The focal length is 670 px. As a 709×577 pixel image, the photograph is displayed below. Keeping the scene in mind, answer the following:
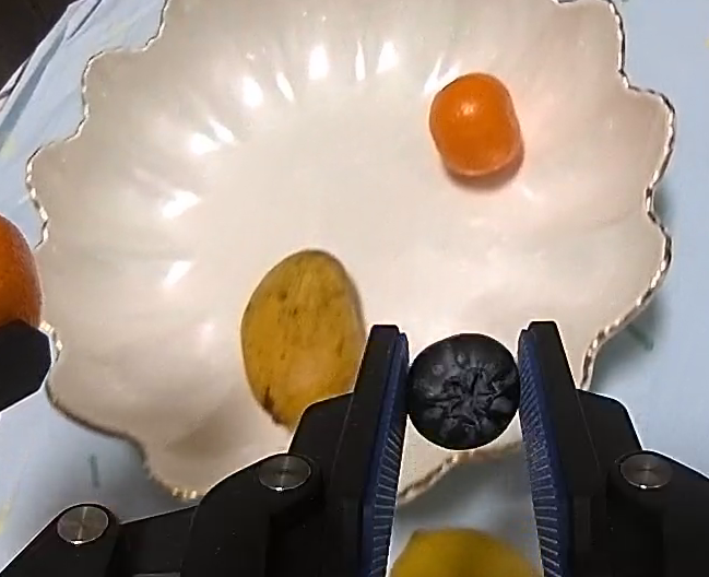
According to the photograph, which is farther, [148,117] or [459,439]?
[148,117]

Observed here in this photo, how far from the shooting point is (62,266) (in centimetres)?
29.3

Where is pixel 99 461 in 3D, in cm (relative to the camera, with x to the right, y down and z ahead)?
(-12.2, 8.5, 30.0)

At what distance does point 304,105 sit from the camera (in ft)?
1.15

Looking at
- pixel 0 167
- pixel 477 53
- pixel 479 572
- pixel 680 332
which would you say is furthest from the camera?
pixel 0 167

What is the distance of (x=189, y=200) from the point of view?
342 mm

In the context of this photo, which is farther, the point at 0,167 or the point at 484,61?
the point at 0,167

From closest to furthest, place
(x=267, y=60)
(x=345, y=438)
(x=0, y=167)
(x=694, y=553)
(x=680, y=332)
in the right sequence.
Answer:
1. (x=694, y=553)
2. (x=345, y=438)
3. (x=680, y=332)
4. (x=267, y=60)
5. (x=0, y=167)

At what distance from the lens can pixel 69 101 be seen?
0.41 m

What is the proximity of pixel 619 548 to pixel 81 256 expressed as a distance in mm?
285

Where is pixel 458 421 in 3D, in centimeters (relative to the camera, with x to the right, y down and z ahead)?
(1.7, 2.3, 11.3)

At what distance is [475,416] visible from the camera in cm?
11.2

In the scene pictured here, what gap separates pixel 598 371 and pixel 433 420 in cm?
17.0

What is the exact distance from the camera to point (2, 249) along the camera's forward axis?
150 mm

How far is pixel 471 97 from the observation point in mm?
278

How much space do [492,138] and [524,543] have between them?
0.17 m

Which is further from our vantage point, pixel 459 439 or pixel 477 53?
pixel 477 53

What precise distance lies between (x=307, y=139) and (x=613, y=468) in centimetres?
29.1

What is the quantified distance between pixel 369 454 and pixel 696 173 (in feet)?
0.87

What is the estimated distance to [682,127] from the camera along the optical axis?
0.979 ft

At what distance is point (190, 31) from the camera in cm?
33.6

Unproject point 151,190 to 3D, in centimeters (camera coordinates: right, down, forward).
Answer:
(-10.6, -4.7, 33.7)

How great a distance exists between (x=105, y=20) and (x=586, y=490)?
46.6 centimetres
